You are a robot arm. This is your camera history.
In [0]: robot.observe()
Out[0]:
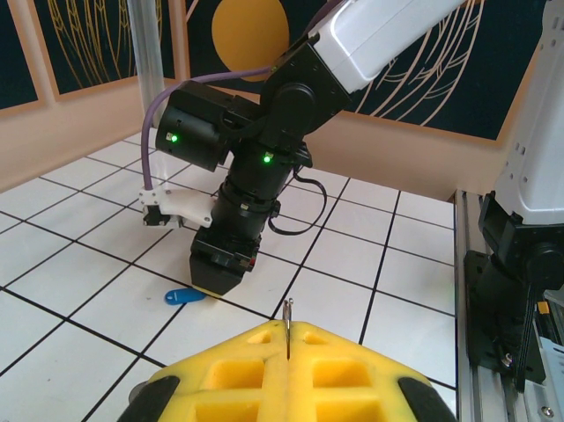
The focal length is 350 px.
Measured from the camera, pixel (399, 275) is 48 centimetres away.
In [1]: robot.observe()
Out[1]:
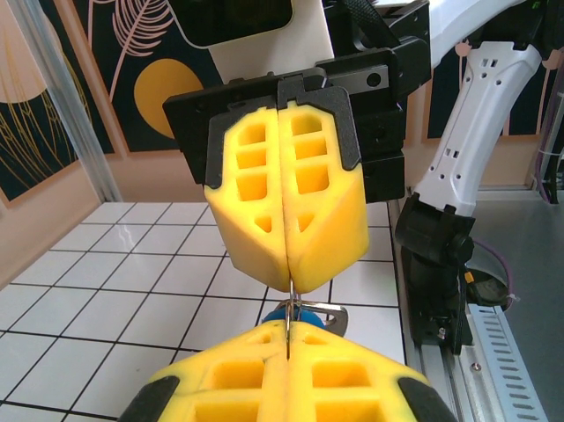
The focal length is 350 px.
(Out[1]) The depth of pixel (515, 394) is 37 centimetres.
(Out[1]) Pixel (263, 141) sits 12 centimetres from the camera.
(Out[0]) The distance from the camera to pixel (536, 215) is 33 centimetres.
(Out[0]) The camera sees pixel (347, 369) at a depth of 7 centimetres.
